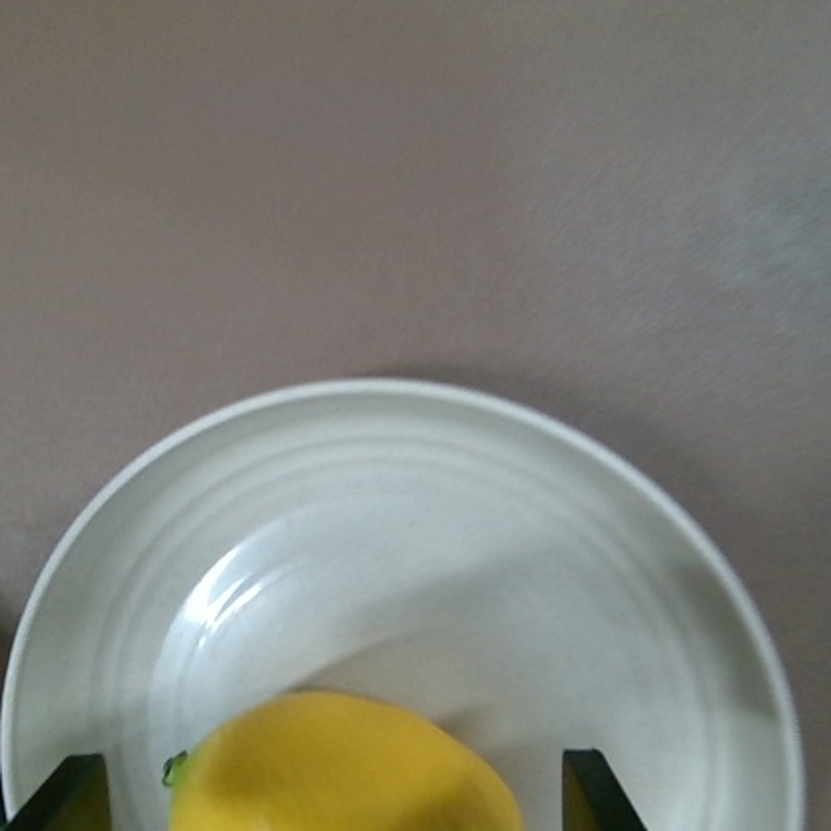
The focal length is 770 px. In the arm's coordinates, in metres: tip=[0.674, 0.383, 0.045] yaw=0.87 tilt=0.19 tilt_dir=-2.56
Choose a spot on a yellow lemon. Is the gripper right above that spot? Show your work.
Yellow lemon: pixel (345, 830)
Where the gripper would land: (348, 744)
Offset right in the picture ~ 0.003 m
Offset up in the picture ~ -0.011 m
Picture right, in the arm's axes = (cos(yaw), sin(yaw)) = (cos(0.87), sin(0.87)) = (0.645, 0.764)
Picture up, in the arm's axes = (-sin(yaw), cos(yaw)) = (-0.764, 0.645)
Move = offset right * picture right + offset up * picture up = 0.003 * (0.645, 0.764) + (-0.011) * (-0.764, 0.645) = (0.010, -0.005) m
Target = tip + move = (0.674, 0.383) + (0.010, -0.005) = (0.684, 0.378) m
Length of the move = sqrt(0.010**2 + (-0.005)**2) = 0.011 m
Lined up (within 0.02 m)? 0.011 < 0.02, so yes
